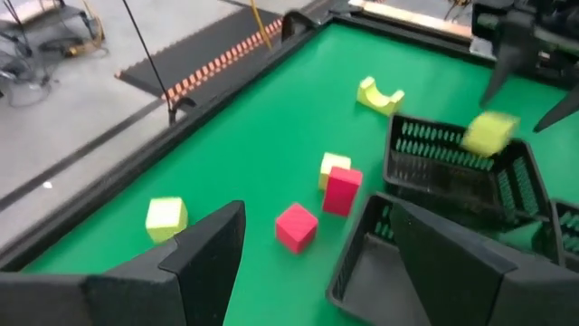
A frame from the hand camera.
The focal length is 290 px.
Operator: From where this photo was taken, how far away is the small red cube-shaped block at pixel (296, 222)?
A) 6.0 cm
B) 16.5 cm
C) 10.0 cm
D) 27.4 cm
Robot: D)
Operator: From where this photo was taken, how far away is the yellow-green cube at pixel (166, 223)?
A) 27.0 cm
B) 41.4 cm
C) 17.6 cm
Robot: A)
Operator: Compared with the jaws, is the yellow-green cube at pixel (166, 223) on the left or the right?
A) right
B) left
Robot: B)
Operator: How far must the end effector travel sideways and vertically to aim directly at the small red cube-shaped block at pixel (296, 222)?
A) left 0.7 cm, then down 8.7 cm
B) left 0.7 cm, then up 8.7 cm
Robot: A)
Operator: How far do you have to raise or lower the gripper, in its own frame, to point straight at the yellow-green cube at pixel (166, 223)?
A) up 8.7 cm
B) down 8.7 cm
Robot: B)
